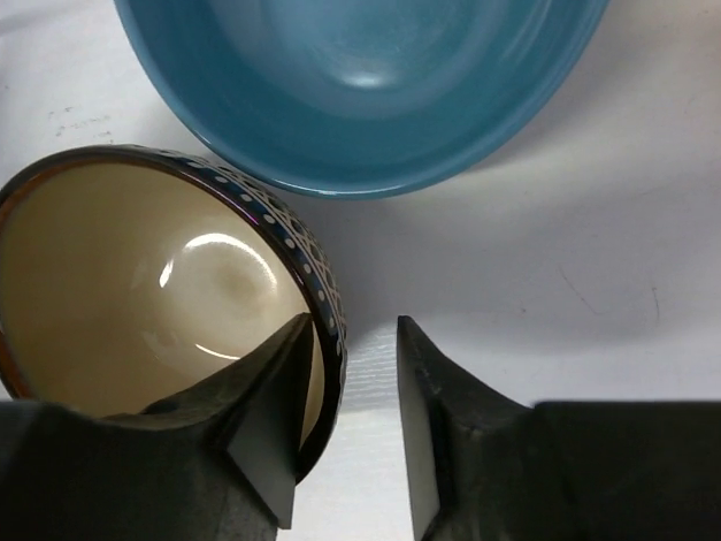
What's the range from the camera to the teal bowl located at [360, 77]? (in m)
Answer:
Depth: 0.135 m.
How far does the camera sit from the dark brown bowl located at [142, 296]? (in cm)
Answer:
16.4 cm, roughly.
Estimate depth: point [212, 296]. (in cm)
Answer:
I'd say 16.9 cm.
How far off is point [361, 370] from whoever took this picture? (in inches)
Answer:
It's about 7.0 in away.
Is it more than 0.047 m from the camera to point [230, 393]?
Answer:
yes
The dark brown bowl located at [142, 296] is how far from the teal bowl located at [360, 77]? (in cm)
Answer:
approx 10.7 cm
